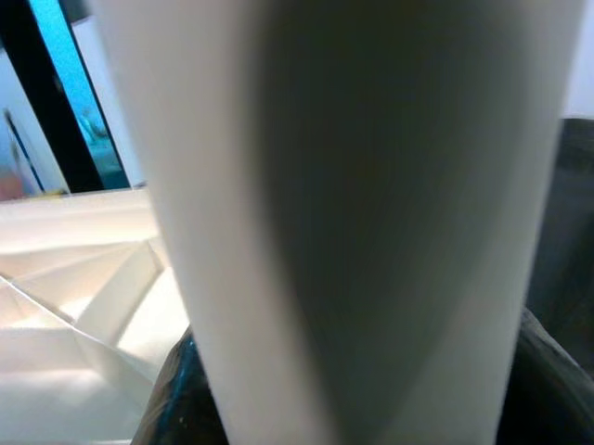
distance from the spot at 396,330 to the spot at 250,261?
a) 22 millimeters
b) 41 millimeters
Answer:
a
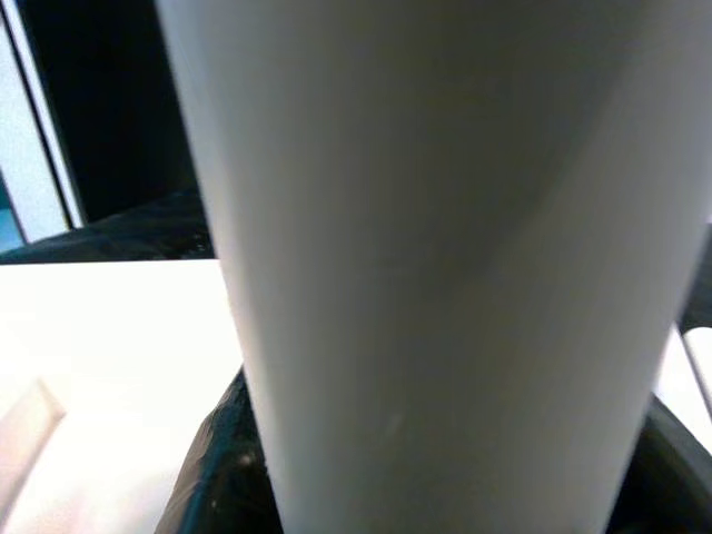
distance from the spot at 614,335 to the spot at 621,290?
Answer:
6 millimeters
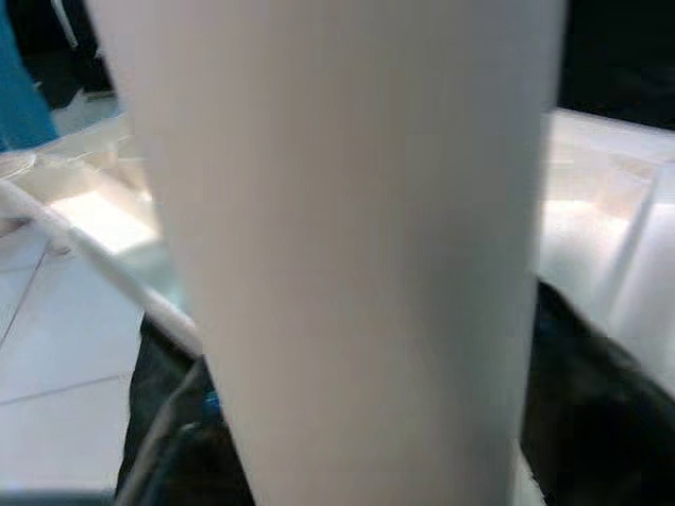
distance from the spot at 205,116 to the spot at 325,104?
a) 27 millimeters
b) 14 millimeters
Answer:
b
